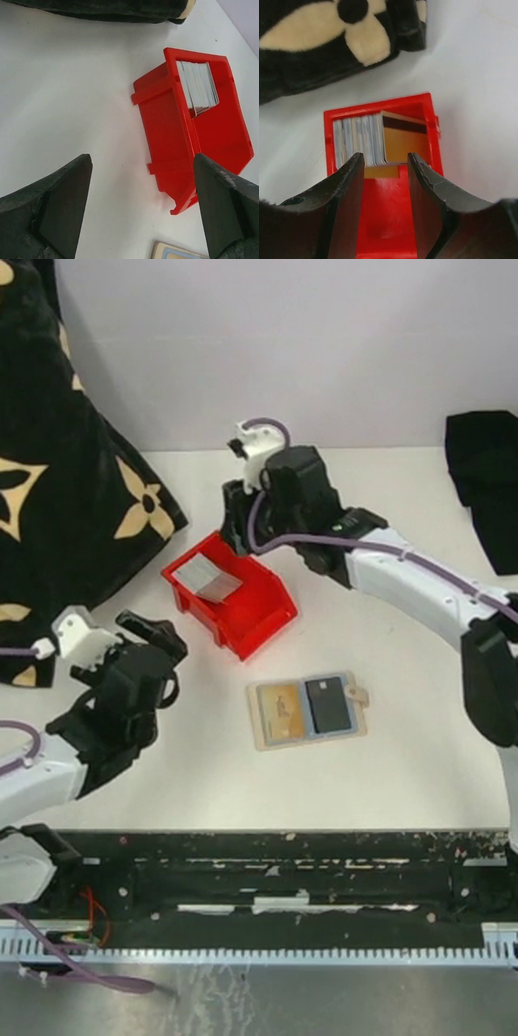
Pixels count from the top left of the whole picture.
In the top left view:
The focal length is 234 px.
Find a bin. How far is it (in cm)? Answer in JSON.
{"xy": [194, 135], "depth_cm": 23.5}
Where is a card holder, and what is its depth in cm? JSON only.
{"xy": [162, 124], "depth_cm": 26.5}
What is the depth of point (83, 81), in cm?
26.0
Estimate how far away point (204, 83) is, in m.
0.27
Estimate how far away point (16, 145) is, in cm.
20.5
